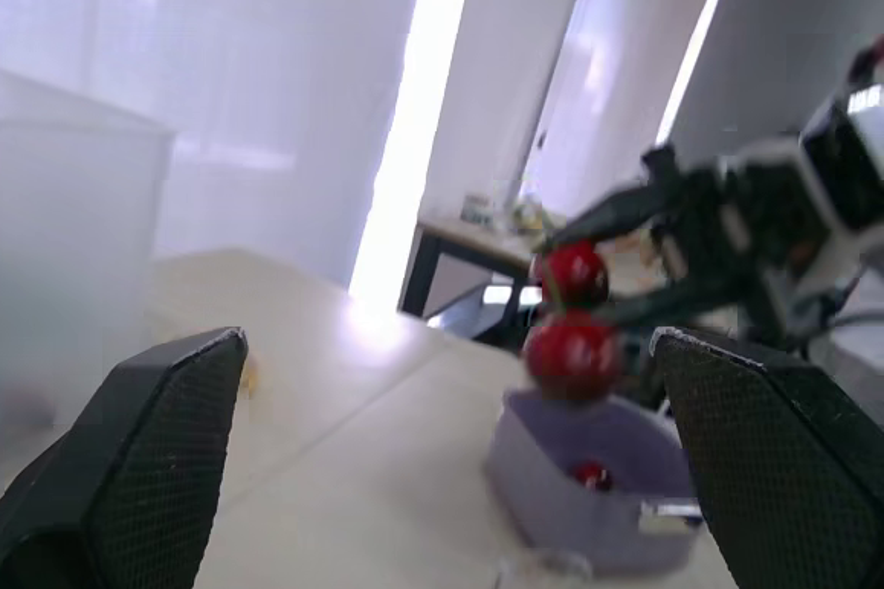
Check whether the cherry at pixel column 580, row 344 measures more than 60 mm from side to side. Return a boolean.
False
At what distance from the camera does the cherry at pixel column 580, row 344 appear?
210 mm.
